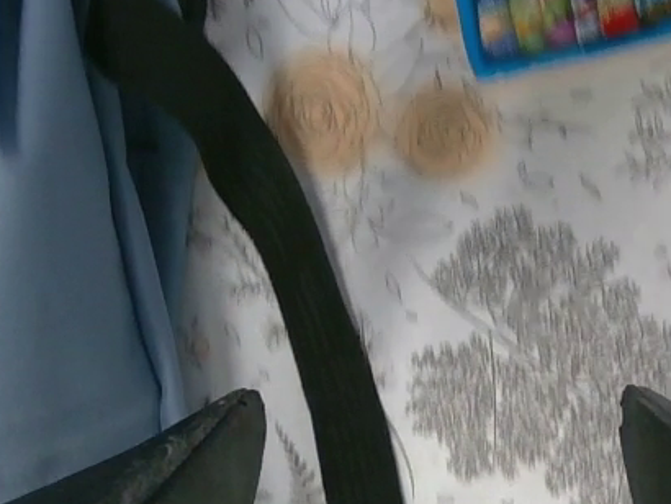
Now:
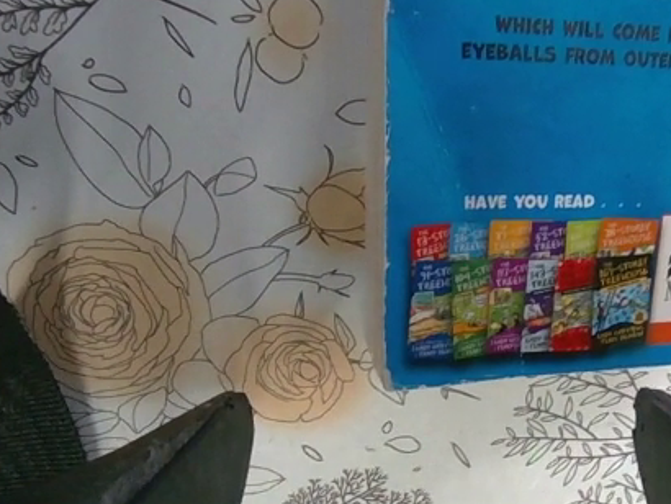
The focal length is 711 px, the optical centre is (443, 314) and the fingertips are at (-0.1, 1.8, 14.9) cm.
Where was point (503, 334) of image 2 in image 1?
[558, 28]
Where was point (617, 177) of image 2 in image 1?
out of view
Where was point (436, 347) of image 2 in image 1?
[505, 47]
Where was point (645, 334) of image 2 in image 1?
out of view
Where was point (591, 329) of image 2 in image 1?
[635, 8]
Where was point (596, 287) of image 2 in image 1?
out of view
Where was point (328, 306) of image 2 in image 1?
[456, 73]
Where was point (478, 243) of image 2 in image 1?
out of view
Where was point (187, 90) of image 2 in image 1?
out of view
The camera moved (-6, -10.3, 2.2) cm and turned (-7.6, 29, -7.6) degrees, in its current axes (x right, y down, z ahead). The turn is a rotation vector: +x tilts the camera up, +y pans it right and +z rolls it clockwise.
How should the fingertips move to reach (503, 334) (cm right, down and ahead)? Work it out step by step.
Match in image 1: (558, 28)
Lens distortion: small
With the camera's turn undone = (558, 28) rotated by (7.6, -29, 7.6) degrees = (232, -108)
Parallax in y = -108 − 334 = -442 px
Pixels from centre = -108 − 314 = -422 px
Depth = (focal length × move down − pixels from centre × move ahead) / parallax = (711 × (-10.3) − (-422) × 2.2) / (-442) = (-7323.3 − (-928.4)) / (-442) = -6394.9 / (-442) = 14.5 cm
Right of the camera = (x − centre x) × depth / focal length = (503 − 443) × 14.5 / 711 = 1.2 cm
Down from the camera = (y − centre y) × depth / focal length = (334 − 314) × 14.5 / 711 = 0.4 cm
Offset = (right, down, depth) − fingertips = (1.2, 0.4, 14.5) − (-0.1, 1.8, 14.9) = (1.3, -1.4, -0.4) cm
Would the fingertips close on that exact spot? maybe
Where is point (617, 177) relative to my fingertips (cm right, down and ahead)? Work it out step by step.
Match in image 1: out of view, so can't triangulate
Depth ≈ 13.7 cm
Right of the camera = (x − centre x) × depth / focal length = (617 − 443) × 13.7 / 711 = 3.4 cm
Down from the camera = (y − centre y) × depth / focal length = (177 − 314) × 13.7 / 711 = -2.6 cm
Offset = (right, down, depth) − fingertips = (3.4, -2.6, 13.7) − (-0.1, 1.8, 14.9) = (3.5, -4.4, -1.2) cm
Would the fingertips close on that exact spot? no
